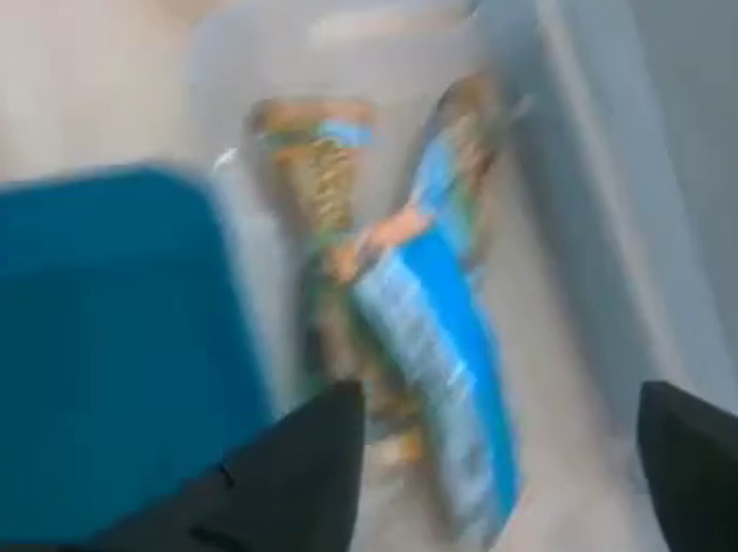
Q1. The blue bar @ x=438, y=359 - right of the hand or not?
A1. no

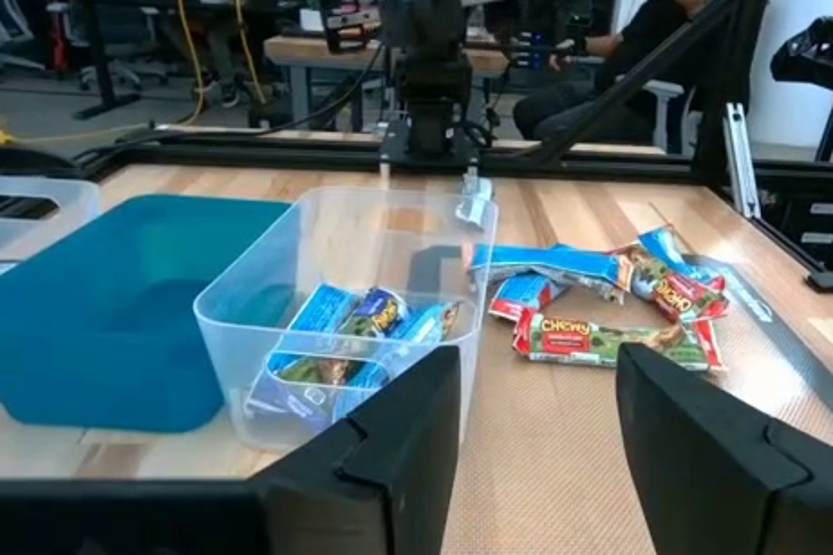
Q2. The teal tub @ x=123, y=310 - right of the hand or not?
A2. no

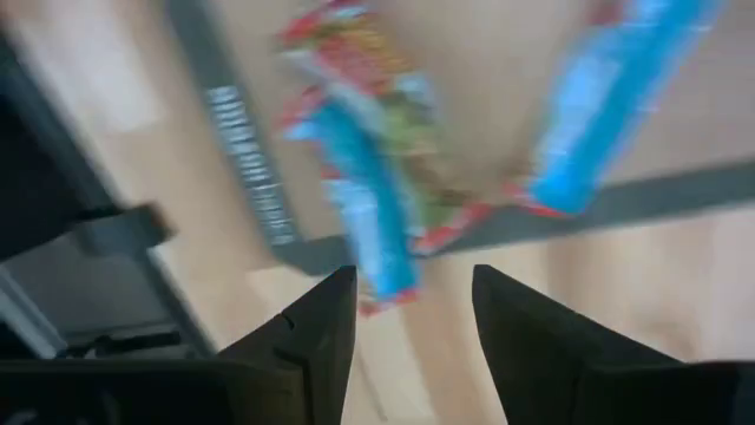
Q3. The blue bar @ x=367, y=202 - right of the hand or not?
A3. no

